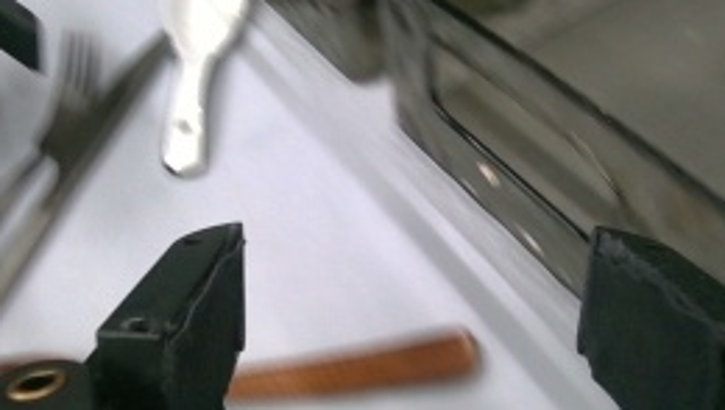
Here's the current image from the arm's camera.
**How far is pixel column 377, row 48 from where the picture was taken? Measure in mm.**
It's 271 mm away.

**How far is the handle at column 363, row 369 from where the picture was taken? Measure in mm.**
It's 187 mm away.

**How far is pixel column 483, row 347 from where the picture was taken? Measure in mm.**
It's 193 mm away.

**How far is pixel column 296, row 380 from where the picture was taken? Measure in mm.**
It's 187 mm away.

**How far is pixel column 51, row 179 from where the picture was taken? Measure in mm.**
It's 266 mm away.

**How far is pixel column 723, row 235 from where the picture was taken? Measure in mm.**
It's 129 mm away.

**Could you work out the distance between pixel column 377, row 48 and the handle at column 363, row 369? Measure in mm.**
That's roughly 147 mm.

